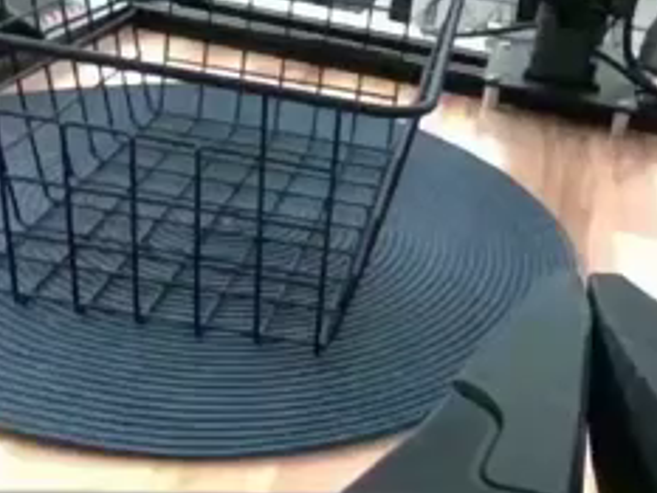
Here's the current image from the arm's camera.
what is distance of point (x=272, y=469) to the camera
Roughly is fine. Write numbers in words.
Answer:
three hundred fifty-three millimetres
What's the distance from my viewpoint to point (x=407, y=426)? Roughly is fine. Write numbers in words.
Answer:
three hundred seventy-five millimetres
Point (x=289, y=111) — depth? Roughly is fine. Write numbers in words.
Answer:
six hundred sixty-two millimetres
